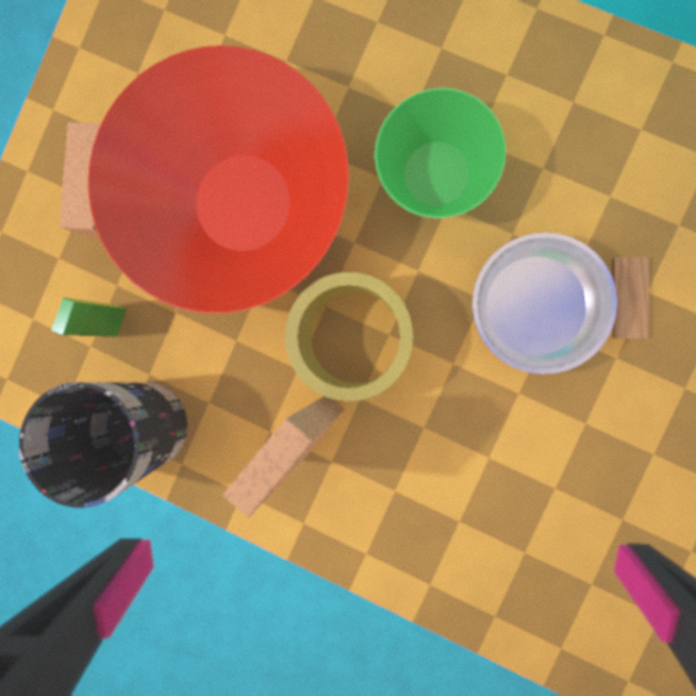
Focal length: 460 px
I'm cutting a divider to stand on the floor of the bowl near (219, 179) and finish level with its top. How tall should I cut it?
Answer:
0.055 metres
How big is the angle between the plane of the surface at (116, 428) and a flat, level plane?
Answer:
0 deg
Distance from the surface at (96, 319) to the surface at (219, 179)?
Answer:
0.152 metres
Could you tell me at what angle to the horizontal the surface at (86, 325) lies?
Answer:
90 deg
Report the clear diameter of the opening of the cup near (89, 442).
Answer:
0.081 metres
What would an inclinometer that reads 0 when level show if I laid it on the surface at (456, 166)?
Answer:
0 deg
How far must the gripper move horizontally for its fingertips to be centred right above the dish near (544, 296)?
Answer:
0.134 metres
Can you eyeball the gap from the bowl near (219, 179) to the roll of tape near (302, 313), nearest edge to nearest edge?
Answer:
0.010 metres
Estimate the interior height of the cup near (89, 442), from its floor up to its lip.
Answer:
0.079 metres
